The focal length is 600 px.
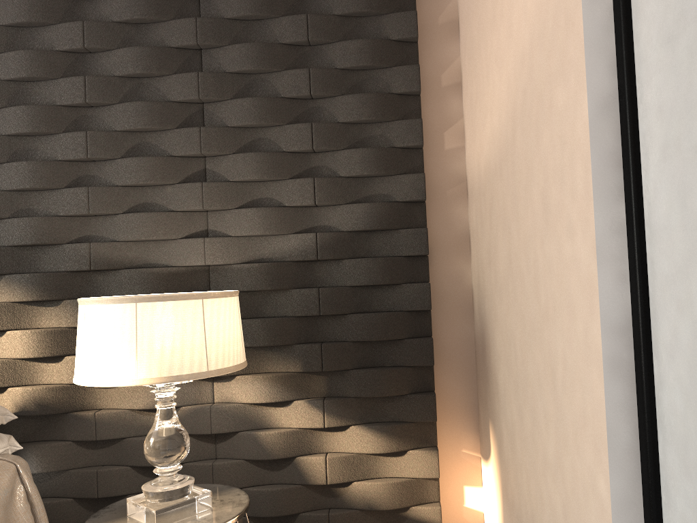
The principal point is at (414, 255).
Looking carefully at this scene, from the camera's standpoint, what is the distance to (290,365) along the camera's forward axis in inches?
84.7

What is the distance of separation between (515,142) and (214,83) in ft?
4.41

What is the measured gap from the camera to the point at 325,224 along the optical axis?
7.19ft

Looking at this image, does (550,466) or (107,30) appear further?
(107,30)

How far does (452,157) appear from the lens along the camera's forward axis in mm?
2268

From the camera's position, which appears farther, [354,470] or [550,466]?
[354,470]

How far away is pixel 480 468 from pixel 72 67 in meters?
2.10

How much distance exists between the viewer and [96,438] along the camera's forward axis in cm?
210

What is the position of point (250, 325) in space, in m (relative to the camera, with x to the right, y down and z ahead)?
(-0.59, 0.25, 2.13)

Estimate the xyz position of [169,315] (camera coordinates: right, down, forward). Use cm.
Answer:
(-64, 16, 156)

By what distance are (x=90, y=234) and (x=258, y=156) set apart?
0.67m

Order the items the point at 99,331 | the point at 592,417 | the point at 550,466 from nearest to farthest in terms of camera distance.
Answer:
the point at 592,417
the point at 550,466
the point at 99,331

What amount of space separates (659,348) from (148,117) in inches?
78.0

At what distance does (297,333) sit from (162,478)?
645 millimetres

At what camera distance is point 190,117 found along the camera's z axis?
2.19 meters

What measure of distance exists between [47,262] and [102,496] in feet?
2.79

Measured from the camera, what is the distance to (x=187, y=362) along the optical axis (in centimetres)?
157

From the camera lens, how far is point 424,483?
2.16 meters

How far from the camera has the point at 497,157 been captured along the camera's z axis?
153 centimetres

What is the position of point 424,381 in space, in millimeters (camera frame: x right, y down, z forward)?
(36, 457, 2181)

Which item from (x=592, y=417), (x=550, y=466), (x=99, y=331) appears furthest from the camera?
(x=99, y=331)

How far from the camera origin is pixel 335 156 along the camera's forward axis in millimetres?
2188

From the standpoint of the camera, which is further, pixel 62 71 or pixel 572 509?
pixel 62 71
